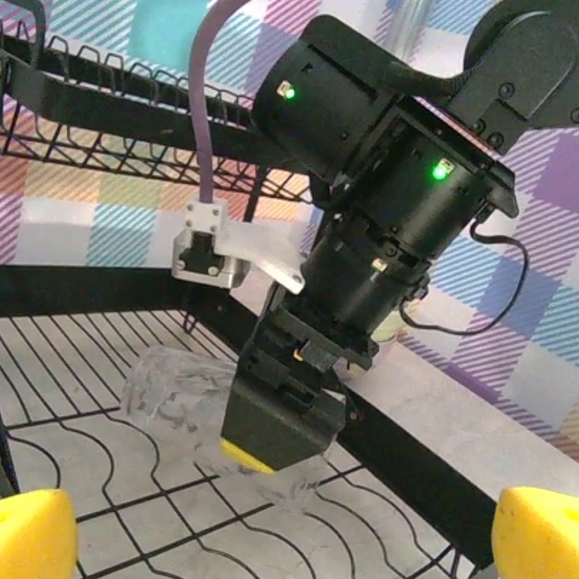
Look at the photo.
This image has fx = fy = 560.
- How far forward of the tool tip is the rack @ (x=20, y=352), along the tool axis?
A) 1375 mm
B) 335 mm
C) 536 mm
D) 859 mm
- B) 335 mm
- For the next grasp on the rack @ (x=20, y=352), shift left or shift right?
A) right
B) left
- B) left
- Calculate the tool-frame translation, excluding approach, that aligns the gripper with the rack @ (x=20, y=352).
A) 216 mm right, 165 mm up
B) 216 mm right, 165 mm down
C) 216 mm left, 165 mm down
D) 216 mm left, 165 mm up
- C) 216 mm left, 165 mm down
